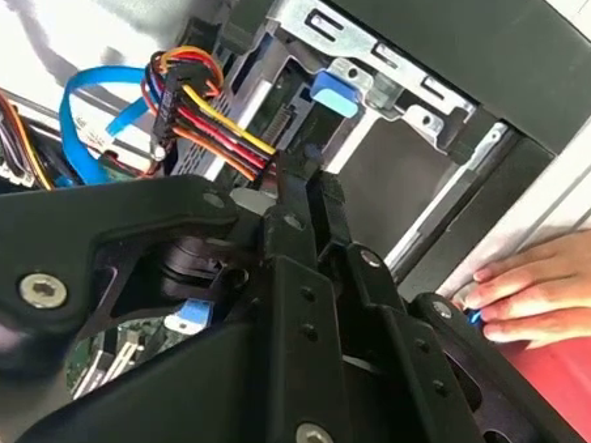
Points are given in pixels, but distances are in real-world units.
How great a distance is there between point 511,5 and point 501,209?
0.077 meters

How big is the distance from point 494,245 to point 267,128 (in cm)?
34.3

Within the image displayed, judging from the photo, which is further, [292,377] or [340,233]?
[340,233]

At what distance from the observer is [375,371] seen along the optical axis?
97mm

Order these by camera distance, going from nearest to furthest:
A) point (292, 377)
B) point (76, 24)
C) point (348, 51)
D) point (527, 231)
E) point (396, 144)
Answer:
point (292, 377) → point (348, 51) → point (396, 144) → point (76, 24) → point (527, 231)

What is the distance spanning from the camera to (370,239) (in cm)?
25.6

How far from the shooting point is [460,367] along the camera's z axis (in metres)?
0.113

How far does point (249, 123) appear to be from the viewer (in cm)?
19.3

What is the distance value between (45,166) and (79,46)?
8.3 cm

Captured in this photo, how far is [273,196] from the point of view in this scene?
0.150m

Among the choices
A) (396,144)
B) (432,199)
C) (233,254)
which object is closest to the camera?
(233,254)

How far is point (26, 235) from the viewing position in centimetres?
7.7

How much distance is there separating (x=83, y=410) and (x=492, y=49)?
0.529 ft

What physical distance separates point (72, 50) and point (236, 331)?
0.273 m

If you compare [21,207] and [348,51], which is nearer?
[21,207]

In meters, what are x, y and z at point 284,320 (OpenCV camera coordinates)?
(-0.002, 0.016, 0.084)

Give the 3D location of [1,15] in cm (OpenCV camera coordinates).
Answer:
(-16.6, -11.7, 28.0)

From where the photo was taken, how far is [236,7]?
148 mm

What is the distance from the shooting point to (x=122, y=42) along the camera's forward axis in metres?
0.304

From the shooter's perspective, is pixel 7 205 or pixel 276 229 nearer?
pixel 7 205

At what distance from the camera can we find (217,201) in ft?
0.387

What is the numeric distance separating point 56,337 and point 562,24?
6.98 inches

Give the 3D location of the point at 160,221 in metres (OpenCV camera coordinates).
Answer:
(-0.026, 0.000, 0.099)
